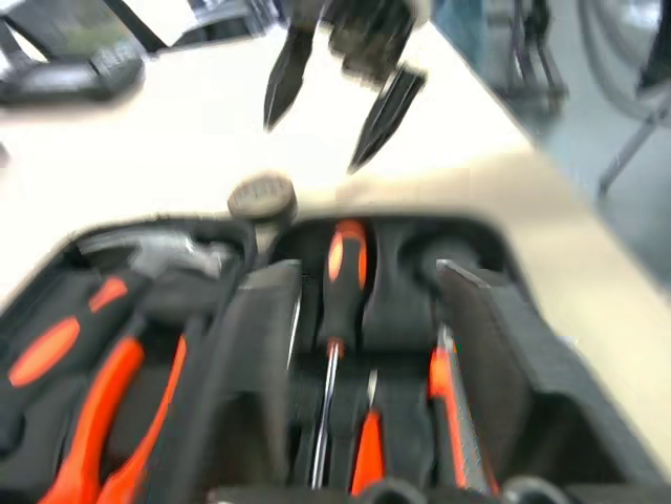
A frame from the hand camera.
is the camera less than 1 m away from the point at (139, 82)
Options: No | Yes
Yes
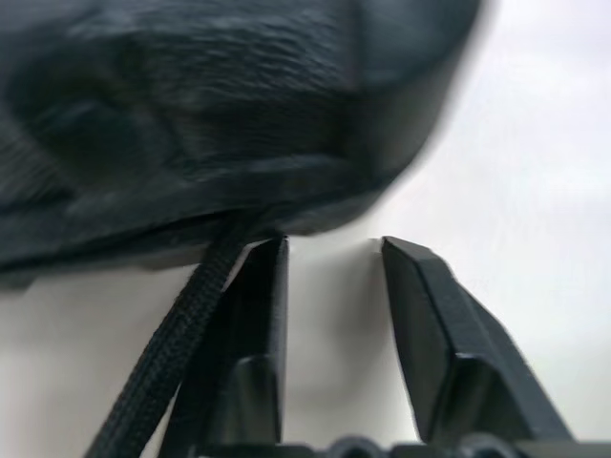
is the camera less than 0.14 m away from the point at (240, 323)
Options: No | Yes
Yes
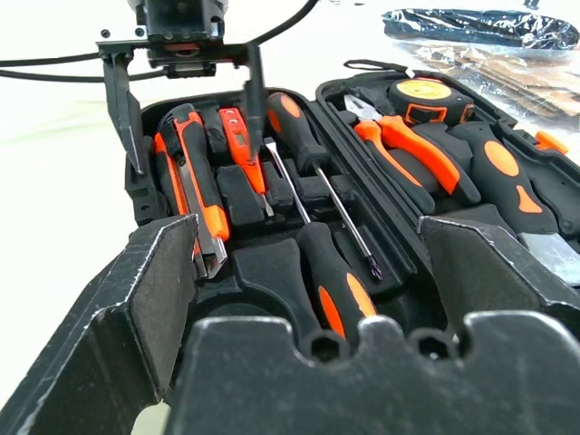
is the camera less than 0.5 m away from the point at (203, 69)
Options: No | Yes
Yes
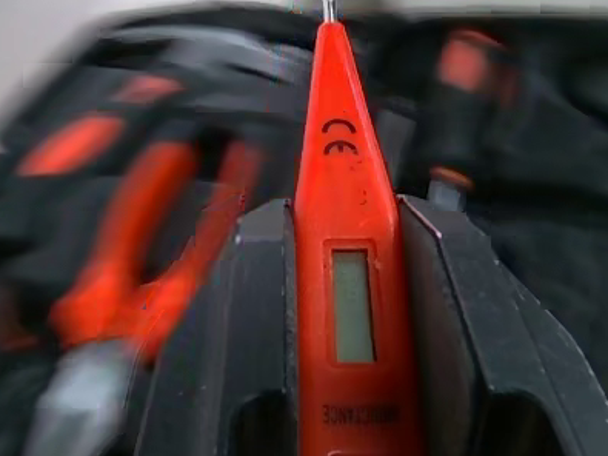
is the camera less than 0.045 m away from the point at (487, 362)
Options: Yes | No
No
